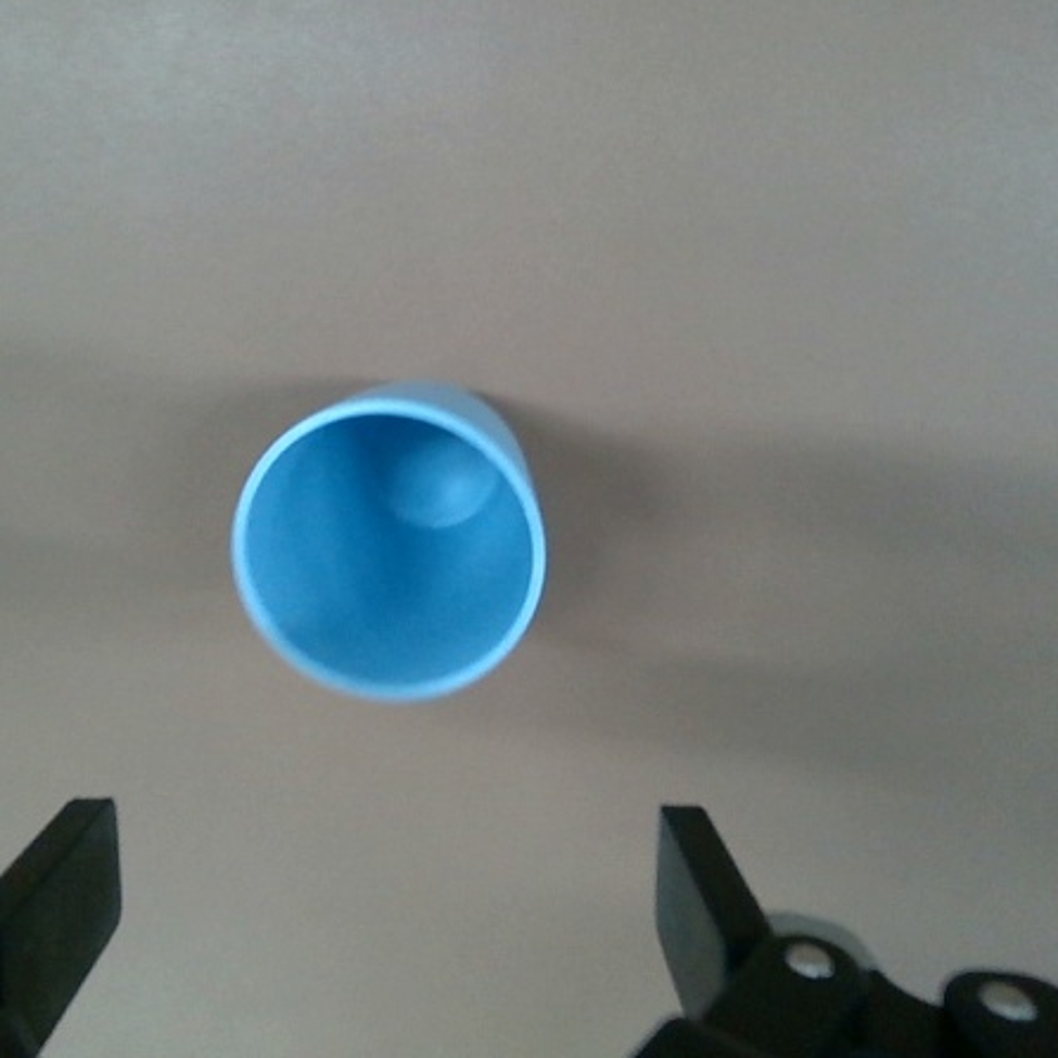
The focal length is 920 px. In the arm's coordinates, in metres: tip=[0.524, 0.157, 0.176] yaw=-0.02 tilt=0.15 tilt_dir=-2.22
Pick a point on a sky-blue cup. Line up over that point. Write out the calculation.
Sky-blue cup: pixel (390, 534)
Spot straight below the gripper: (446, 620)
Error right in the picture ≈ -0.025 m
Error up in the picture ≈ 0.007 m
Picture right, in the arm's axes = (cos(yaw), sin(yaw)) = (cos(-0.02), sin(-0.02)) = (1.000, -0.020)
Picture up, in the arm's axes = (-sin(yaw), cos(yaw)) = (0.020, 1.000)
Move = error right × picture right + error up × picture up = -0.025 × (1.000, -0.020) + 0.007 × (0.020, 1.000) = (-0.025, 0.007) m
Target = tip + move = (0.524, 0.157) + (-0.025, 0.007) = (0.499, 0.164) m
Length of the move = √((-0.025)² + 0.007²) = 0.026 m
Lined up already (within 0.02 m)? 0.026 ≥ 0.02, so no
